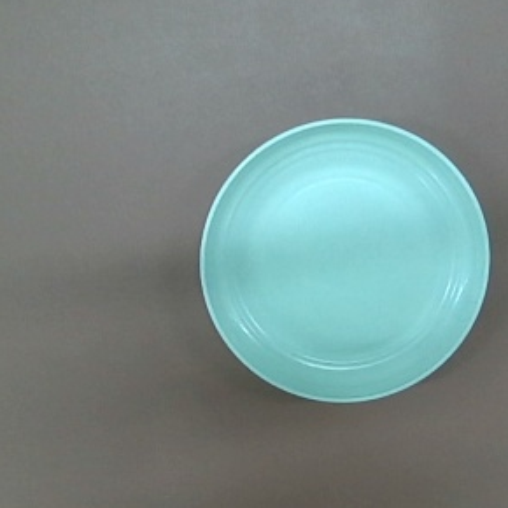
**Question:** Set the gripper width for the green plate at (345, 253): how wide is it? Roughly is fine. Spell it out.
**Answer:** Twenty centimetres.

**Question:** Estimate depth: the green plate at (345, 253). Roughly is fine. Spell it out.
**Answer:** Forty-eight centimetres.

